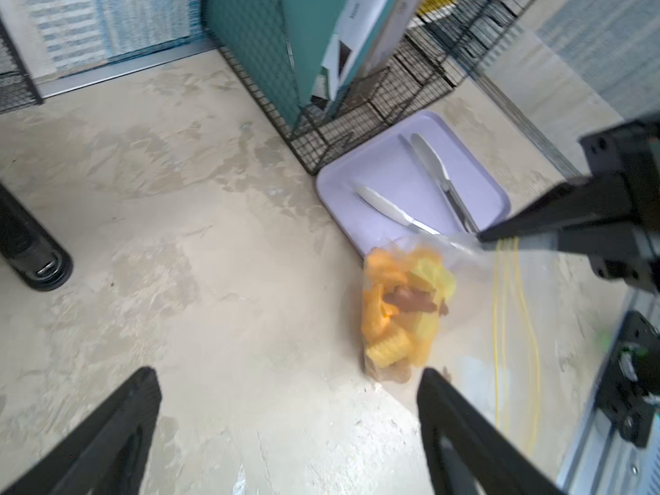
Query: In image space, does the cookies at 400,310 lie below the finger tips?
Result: No.
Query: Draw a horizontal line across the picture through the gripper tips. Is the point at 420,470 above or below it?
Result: Below.
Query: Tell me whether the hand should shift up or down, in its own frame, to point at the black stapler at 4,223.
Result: Down.
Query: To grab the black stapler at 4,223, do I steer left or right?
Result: Left.
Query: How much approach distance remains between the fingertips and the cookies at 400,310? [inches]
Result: 7.0 inches.
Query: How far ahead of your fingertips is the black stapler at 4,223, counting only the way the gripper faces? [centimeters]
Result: 18.3 centimeters.
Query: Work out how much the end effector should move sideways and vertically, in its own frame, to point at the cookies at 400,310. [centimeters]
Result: Right: 11.1 centimeters, down: 14.1 centimeters.
